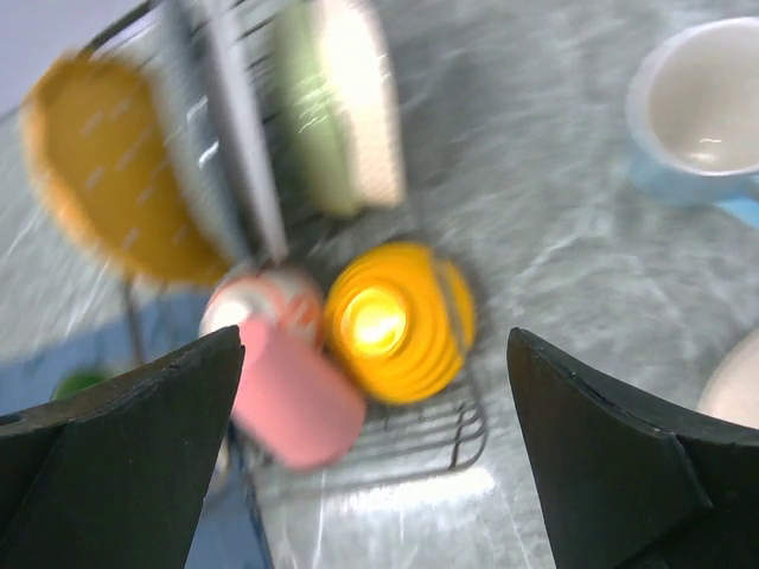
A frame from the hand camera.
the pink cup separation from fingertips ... 18.0 cm
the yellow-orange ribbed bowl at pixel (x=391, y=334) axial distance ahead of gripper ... 9.9 cm
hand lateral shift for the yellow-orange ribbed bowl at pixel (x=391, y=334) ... 0.7 cm right
